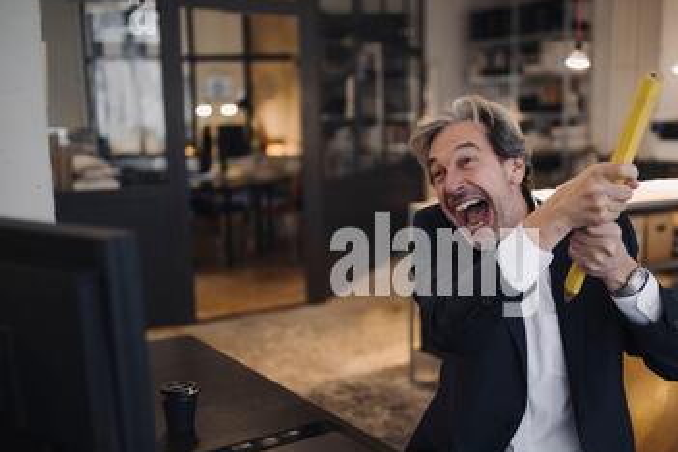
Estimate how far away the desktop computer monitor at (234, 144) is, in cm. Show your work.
Opposite edges: (222, 124), (222, 164)
Actual size ~ 35.0 cm
Apparent size = 164 - 124 = 40 px
Focal length ~ 830 px
Distance from the camera = focal length * actual size / apparent size = 830 * 35.0 / 40 = 726.2 cm
